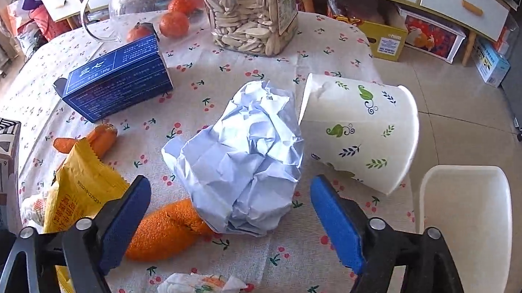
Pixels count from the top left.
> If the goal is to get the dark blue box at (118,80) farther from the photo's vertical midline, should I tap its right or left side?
right
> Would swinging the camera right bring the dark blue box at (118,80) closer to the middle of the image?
no
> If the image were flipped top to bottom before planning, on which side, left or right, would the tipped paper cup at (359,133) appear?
right
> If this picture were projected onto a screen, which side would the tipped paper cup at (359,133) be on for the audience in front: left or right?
right
